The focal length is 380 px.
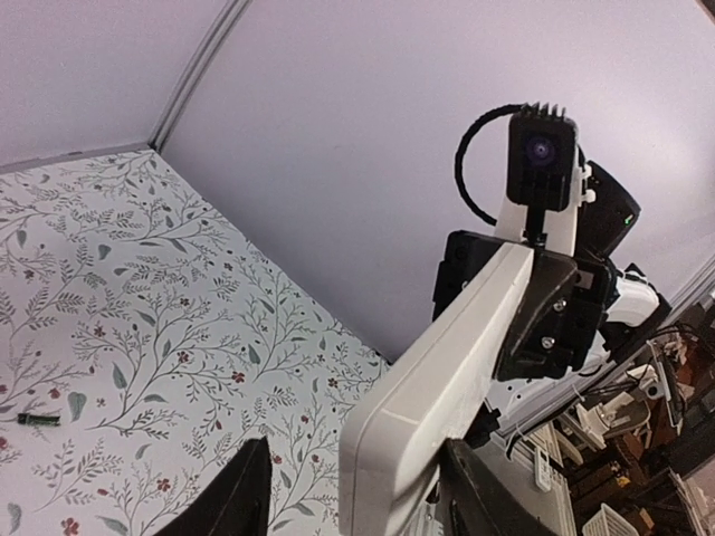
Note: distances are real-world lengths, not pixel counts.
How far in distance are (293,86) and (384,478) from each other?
692 mm

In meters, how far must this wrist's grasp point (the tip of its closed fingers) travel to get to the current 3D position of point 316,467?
0.39

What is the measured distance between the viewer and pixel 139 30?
0.47 metres

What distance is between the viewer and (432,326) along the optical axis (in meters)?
0.10

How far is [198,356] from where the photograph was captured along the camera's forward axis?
0.43 metres

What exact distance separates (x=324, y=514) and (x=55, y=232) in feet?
1.60

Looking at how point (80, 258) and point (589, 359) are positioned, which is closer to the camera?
point (80, 258)

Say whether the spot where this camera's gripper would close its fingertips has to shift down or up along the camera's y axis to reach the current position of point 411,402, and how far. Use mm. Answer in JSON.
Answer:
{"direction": "up", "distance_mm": 24}

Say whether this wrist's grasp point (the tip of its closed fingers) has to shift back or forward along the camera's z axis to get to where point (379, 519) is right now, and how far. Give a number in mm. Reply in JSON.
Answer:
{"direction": "back", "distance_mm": 17}

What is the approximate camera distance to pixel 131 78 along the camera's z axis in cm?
53.7

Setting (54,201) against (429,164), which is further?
(429,164)

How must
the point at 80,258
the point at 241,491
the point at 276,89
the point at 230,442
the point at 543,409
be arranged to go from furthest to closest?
the point at 543,409 → the point at 276,89 → the point at 80,258 → the point at 230,442 → the point at 241,491

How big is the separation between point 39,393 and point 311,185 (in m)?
0.55

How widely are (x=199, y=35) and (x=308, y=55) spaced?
0.736 ft

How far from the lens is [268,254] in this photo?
29.73 inches

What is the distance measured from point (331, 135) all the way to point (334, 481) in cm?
55.3

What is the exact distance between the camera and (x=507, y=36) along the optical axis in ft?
1.73

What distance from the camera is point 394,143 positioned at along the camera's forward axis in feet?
2.08

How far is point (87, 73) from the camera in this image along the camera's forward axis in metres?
0.44

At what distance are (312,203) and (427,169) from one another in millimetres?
221

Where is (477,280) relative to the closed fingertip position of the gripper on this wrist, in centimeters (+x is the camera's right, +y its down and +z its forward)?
(4.3, -4.6, 3.6)

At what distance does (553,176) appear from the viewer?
0.17 meters

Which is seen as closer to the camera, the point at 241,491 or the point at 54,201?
the point at 241,491

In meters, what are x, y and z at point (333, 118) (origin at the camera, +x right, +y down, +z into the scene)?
(-0.037, -0.255, 0.647)

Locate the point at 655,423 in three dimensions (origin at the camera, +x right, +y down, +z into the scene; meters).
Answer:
(3.349, 1.798, 3.068)

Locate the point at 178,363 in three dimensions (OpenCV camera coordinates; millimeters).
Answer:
(-208, 120, 408)

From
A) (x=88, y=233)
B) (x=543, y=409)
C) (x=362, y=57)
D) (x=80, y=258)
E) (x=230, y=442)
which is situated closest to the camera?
(x=230, y=442)
